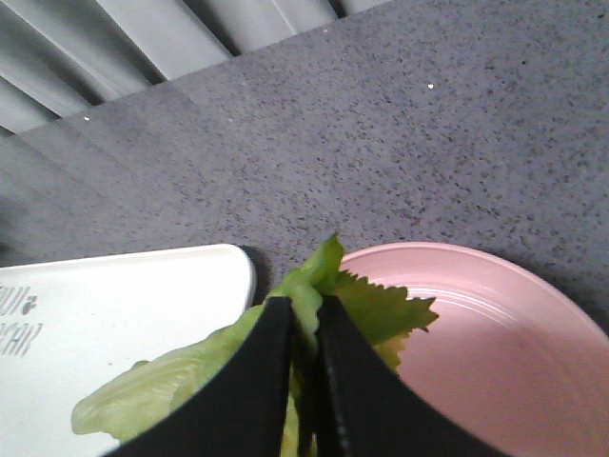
how much further forward from the gripper tips to the pink plate
Options: 13.6 cm | 27.3 cm | 6.8 cm
-> 6.8 cm
Looking at the image, how far left or right of the fingertips is the pink plate?
Options: left by 9.1 cm | right by 9.1 cm
-> right by 9.1 cm
As viewed from the wrist camera, by how much is the pink plate above or below the gripper's line?
Options: up by 6.4 cm | down by 6.4 cm
-> down by 6.4 cm
